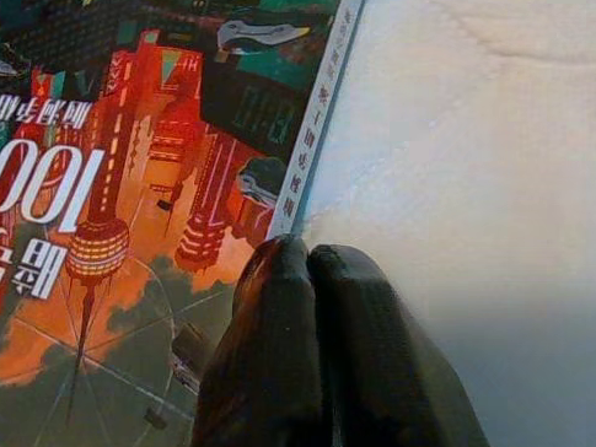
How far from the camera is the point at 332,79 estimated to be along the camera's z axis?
120 mm

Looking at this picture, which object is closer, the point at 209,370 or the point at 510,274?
the point at 209,370

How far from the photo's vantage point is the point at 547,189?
3.85 inches

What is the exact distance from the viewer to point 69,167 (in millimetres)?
137

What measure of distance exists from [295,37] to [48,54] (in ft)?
0.290

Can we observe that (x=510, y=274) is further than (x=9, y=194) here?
No

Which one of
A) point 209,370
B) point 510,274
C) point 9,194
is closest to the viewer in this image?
point 209,370

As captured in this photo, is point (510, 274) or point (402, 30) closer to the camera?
point (510, 274)

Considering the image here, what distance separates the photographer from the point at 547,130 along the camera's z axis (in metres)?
0.101

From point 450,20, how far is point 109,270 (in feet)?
0.331

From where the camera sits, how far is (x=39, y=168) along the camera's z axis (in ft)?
0.464

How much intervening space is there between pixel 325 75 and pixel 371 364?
7.6 cm

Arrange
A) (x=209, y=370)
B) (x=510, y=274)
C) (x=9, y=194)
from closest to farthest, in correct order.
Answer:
(x=209, y=370)
(x=510, y=274)
(x=9, y=194)

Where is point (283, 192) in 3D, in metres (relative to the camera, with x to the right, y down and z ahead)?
(-0.004, -0.007, 0.112)

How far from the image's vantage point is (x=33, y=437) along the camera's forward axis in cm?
11.4

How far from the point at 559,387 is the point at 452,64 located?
0.228 feet

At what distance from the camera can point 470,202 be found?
4.01 inches

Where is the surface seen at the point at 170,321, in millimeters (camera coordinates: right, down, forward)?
(-29, 22, 110)

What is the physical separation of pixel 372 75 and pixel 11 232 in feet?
0.354

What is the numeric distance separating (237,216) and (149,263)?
0.025 m

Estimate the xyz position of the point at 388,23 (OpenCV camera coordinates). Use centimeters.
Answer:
(2.2, -4.8, 12.1)

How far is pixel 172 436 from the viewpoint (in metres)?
0.100

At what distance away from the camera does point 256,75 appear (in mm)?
122
